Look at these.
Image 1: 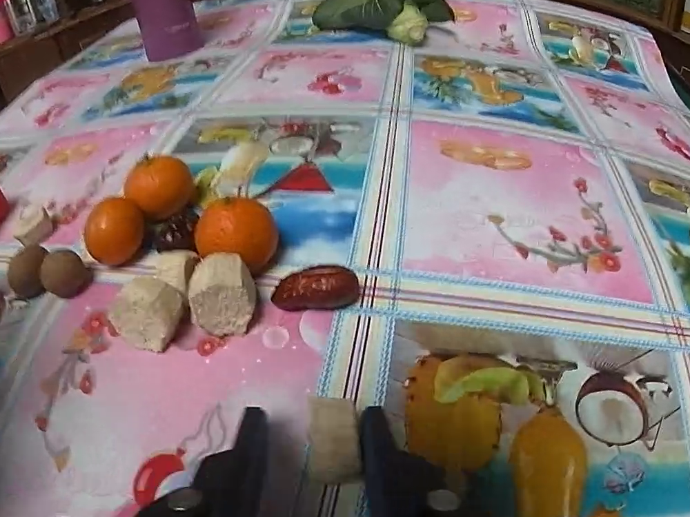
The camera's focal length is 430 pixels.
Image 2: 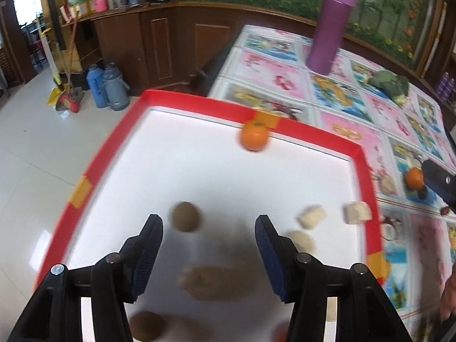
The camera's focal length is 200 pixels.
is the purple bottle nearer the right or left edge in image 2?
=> Right.
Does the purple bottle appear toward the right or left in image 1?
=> Left.
